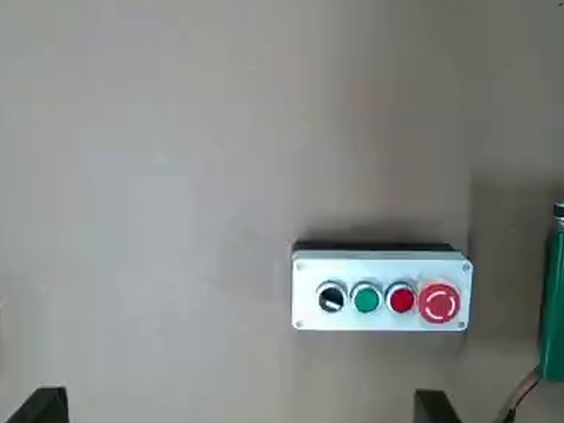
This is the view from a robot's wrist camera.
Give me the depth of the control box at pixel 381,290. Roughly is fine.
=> 0.56m
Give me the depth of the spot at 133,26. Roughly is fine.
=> 0.58m
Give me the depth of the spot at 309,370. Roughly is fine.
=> 0.65m
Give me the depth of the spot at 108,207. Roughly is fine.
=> 0.61m
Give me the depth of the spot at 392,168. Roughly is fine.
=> 0.60m
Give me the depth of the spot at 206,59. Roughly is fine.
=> 0.58m
